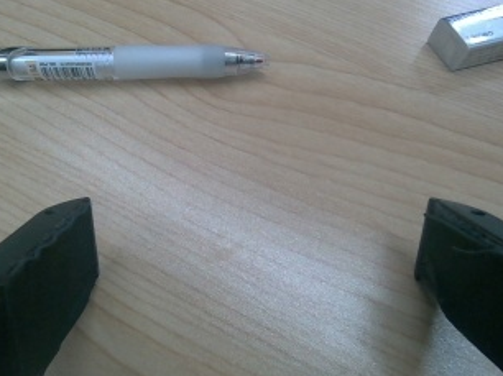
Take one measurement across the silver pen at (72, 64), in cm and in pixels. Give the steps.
Real size ~ 1.1 cm
Opposite edges: (72, 48), (72, 80)
Apparent size = 80 - 48 = 32 px
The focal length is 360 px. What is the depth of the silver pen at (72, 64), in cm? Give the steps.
Depth = focal length * real size / apparent size = 360 * 1.1 / 32 = 12.4 cm
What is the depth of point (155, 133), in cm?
12.0
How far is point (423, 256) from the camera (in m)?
0.09
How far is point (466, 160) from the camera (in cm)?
11.5
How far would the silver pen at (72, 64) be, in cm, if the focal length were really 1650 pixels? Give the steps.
Depth = focal length * real size / apparent size = 1650 * 1.1 / 32 = 56.7 cm
